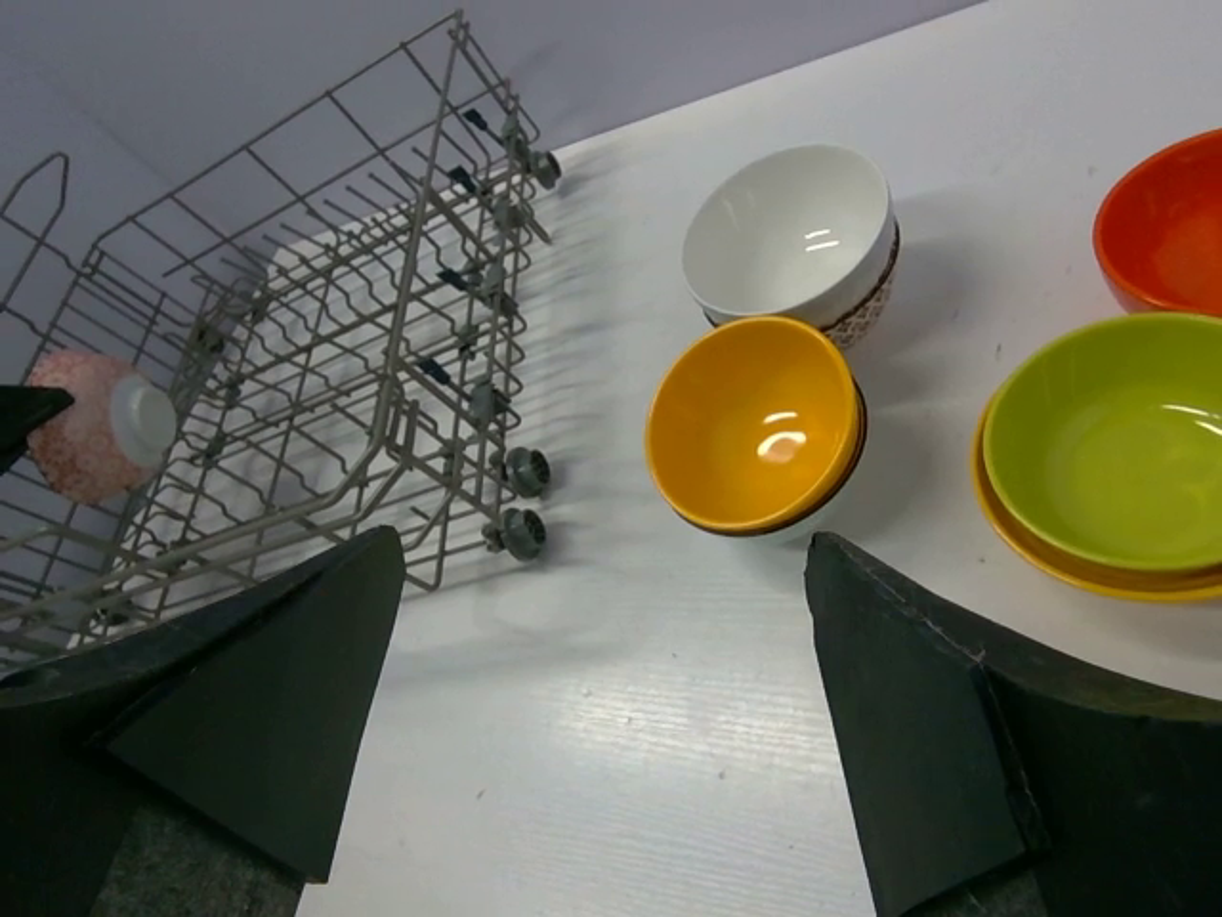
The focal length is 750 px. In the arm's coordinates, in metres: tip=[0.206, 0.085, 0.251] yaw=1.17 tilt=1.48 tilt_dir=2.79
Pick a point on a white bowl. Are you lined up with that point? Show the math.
White bowl: pixel (791, 239)
Where the gripper would land if it went straight down: (893, 772)
Gap right in the image: about 0.008 m, ignoring height (the point only appears left of the landing spot because of the viewpoint)
Gap up in the image: about 0.283 m
Image right, in the arm's axes = (cos(yaw), sin(yaw)) = (cos(1.17), sin(1.17)) = (0.390, 0.921)
Image up, in the arm's axes = (-sin(yaw), cos(yaw)) = (-0.921, 0.390)
Move = gap right * image right + gap up * image up = 0.008 * (0.390, 0.921) + 0.283 * (-0.921, 0.390) = (-0.258, 0.118) m
Target = tip + move = (0.206, 0.085) + (-0.258, 0.118) = (-0.052, 0.203) m
Distance to move = sqrt((-0.258)^2 + 0.118^2) = 0.284 m
Lined up (within 0.02 m)? 0.284 >= 0.02, so no
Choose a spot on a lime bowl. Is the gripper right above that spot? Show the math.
Lime bowl: pixel (1104, 425)
Where the gripper would land if it went straight down: (893, 772)
Gap right in the image: about 0.124 m
Gap up in the image: about 0.132 m
Image right, in the arm's axes = (cos(yaw), sin(yaw)) = (cos(1.17), sin(1.17)) = (0.390, 0.921)
Image up, in the arm's axes = (-sin(yaw), cos(yaw)) = (-0.921, 0.390)
Move = gap right * image right + gap up * image up = 0.124 * (0.390, 0.921) + 0.132 * (-0.921, 0.390) = (-0.073, 0.166) m
Target = tip + move = (0.206, 0.085) + (-0.073, 0.166) = (0.133, 0.251) m
Distance to move = sqrt((-0.073)^2 + 0.166^2) = 0.181 m
Lined up (within 0.02 m)? 0.181 >= 0.02, so no
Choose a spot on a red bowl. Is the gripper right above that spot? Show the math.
Red bowl: pixel (1159, 218)
Where the gripper would land if it went straight down: (893, 772)
Gap right in the image: about 0.178 m
Gap up in the image: about 0.226 m
Image right, in the arm's axes = (cos(yaw), sin(yaw)) = (cos(1.17), sin(1.17)) = (0.390, 0.921)
Image up, in the arm's axes = (-sin(yaw), cos(yaw)) = (-0.921, 0.390)
Move = gap right * image right + gap up * image up = 0.178 * (0.390, 0.921) + 0.226 * (-0.921, 0.390) = (-0.139, 0.252) m
Target = tip + move = (0.206, 0.085) + (-0.139, 0.252) = (0.067, 0.337) m
Distance to move = sqrt((-0.139)^2 + 0.252^2) = 0.288 m
Lined up (within 0.02 m)? 0.288 >= 0.02, so no
